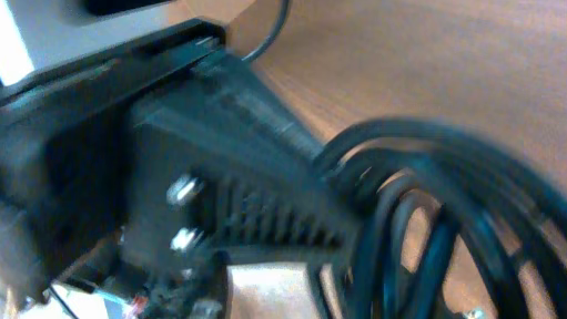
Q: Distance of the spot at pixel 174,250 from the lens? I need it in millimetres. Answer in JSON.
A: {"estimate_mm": 117}
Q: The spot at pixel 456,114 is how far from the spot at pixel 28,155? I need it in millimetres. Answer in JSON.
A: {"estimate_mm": 467}
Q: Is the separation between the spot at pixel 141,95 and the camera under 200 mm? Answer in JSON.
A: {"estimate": true}
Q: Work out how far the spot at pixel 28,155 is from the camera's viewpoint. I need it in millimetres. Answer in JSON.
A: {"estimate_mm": 74}
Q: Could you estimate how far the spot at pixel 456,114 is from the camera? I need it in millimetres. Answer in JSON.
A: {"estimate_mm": 448}
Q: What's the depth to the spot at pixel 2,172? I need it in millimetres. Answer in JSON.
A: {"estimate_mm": 77}
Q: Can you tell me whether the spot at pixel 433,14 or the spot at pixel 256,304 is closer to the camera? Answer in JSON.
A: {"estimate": "spot at pixel 256,304"}
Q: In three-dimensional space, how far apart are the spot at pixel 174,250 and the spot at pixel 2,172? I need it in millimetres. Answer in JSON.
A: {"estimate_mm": 53}
